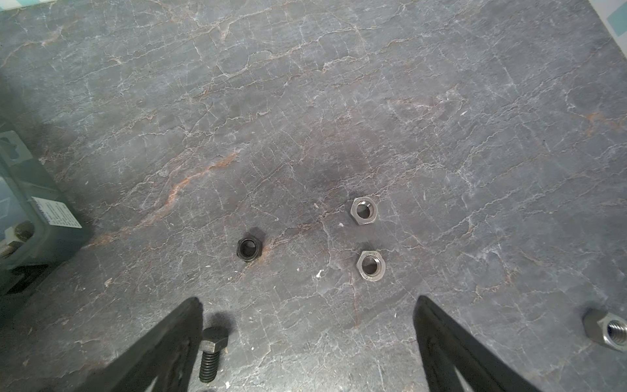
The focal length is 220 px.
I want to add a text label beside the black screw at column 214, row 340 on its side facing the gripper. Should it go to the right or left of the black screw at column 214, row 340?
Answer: Right
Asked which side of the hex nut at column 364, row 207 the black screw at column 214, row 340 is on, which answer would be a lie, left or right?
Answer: Right
